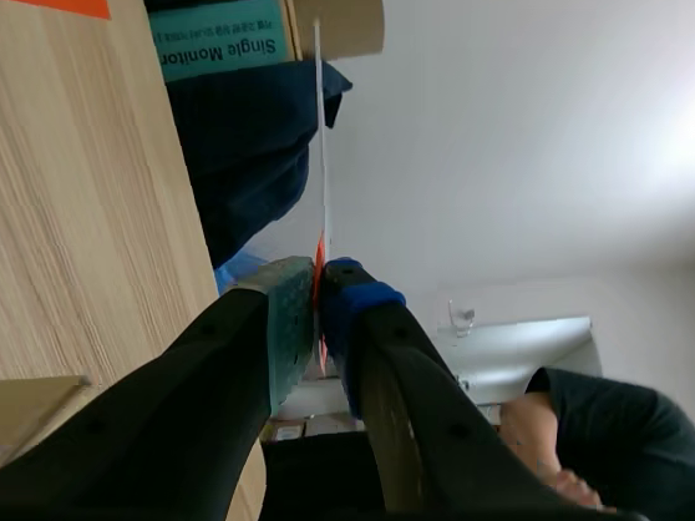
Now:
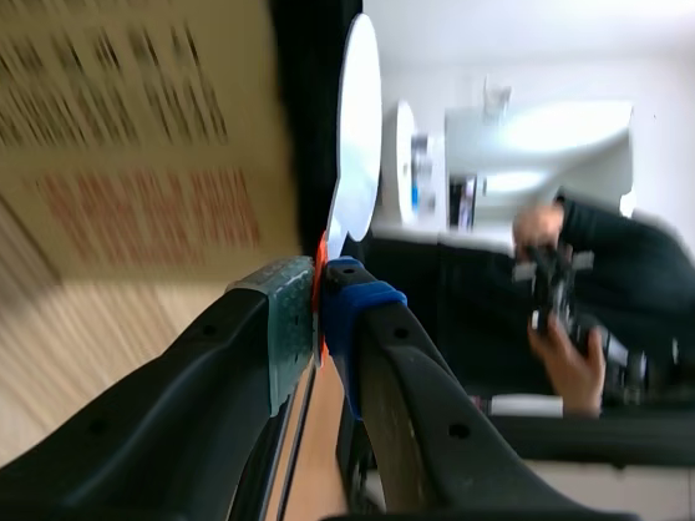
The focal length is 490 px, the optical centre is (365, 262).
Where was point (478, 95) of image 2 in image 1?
[446, 317]
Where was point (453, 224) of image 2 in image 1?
hidden
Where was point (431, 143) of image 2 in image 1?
hidden
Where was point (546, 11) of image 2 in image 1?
[493, 247]
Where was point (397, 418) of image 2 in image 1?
on the gripper
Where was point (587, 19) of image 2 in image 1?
[531, 250]
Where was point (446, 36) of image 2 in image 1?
[407, 269]
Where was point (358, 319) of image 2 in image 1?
on the gripper
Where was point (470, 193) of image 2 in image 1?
hidden
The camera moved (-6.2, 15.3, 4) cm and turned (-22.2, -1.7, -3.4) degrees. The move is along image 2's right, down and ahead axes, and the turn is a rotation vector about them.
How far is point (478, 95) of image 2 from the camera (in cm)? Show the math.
Same point in image 1: (446, 317)
Lens distortion: small
Without the rotation = (446, 317) rotated by (22.2, 1.7, 3.4) degrees = (466, 129)
Disparity in y = 129 - 95 = 34 px
Pixels from centre = 129 - 262 = -133 px
Depth = (focal length * move down - pixels from centre * move ahead) / disparity = (490 * 15.3 - (-133) * 4) / 34 = (7497 - (-532)) / 34 = 8029 / 34 = 236.1 cm
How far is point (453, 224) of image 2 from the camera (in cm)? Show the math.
Same point in image 1: hidden, so can't triangulate
Estimated depth ~ 272.2 cm
